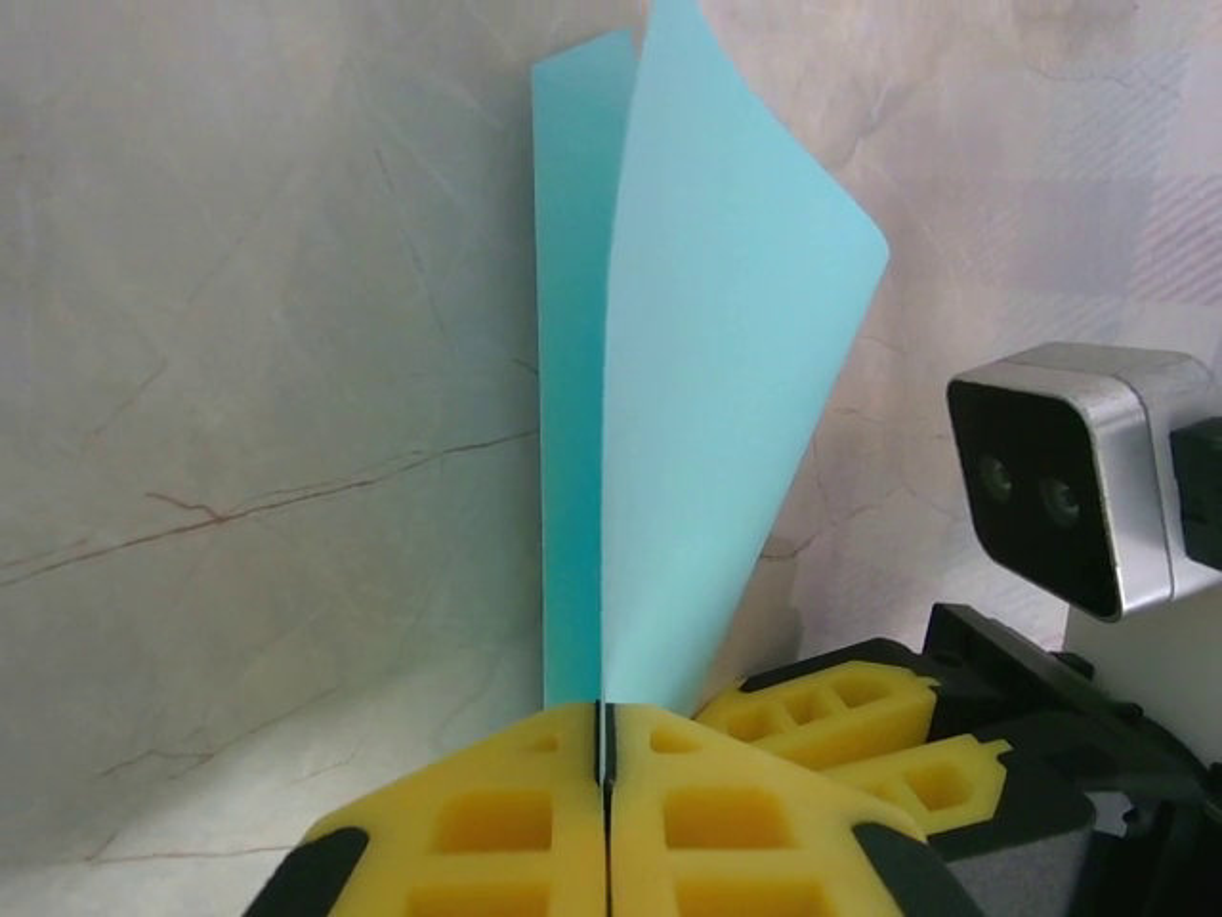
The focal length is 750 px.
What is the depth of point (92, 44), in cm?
6.5
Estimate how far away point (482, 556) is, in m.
0.11
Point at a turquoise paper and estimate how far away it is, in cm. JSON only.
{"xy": [749, 262], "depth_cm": 12.9}
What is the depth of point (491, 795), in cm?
7.0
